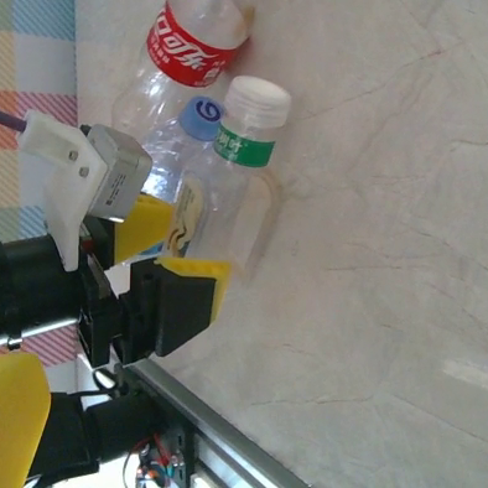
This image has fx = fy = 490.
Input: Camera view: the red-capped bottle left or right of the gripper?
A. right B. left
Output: B. left
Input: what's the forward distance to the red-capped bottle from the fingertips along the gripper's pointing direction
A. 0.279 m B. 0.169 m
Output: A. 0.279 m
